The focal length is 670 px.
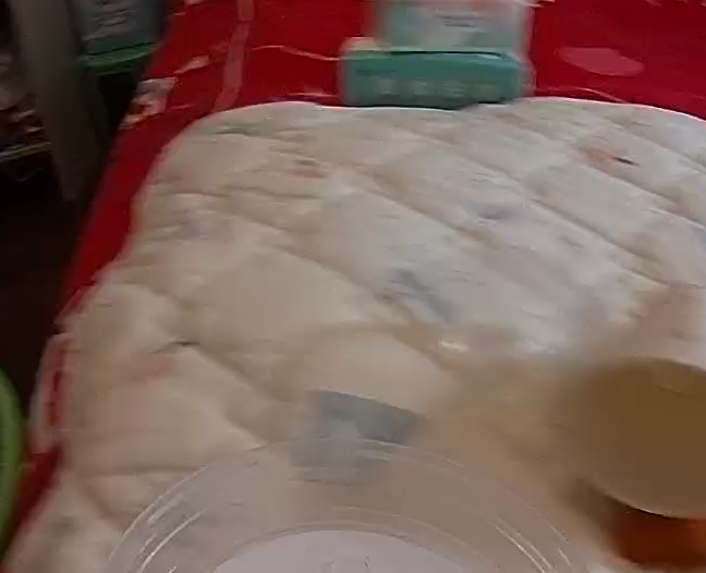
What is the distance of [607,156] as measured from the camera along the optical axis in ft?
1.51

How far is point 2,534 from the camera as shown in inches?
12.51

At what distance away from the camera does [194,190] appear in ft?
1.47

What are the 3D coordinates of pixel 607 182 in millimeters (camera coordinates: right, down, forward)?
(169, -77, 430)

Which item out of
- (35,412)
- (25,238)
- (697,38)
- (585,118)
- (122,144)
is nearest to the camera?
(35,412)

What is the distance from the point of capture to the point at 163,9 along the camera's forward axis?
5.247ft

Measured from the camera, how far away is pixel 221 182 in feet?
1.45

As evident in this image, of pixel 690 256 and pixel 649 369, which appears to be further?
pixel 690 256

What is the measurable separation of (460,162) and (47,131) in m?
1.31

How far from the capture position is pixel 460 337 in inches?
11.81

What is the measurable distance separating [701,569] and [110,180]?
638 mm

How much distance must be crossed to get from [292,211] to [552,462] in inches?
8.27

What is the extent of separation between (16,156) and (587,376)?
5.110 feet

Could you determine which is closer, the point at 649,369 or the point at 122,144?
the point at 649,369

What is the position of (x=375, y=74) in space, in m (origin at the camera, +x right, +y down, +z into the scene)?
(0.019, -0.184, 0.558)

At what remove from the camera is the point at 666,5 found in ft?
3.31

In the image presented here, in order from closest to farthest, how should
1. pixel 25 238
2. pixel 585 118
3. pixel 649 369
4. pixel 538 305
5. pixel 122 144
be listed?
pixel 649 369, pixel 538 305, pixel 585 118, pixel 122 144, pixel 25 238

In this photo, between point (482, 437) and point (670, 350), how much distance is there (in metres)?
0.09

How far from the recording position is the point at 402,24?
0.53m

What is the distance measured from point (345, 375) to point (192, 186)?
0.769 feet

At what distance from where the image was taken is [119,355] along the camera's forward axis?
301mm

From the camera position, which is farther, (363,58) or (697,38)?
(697,38)

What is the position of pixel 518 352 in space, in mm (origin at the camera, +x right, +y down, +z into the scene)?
(75, 28, 297)
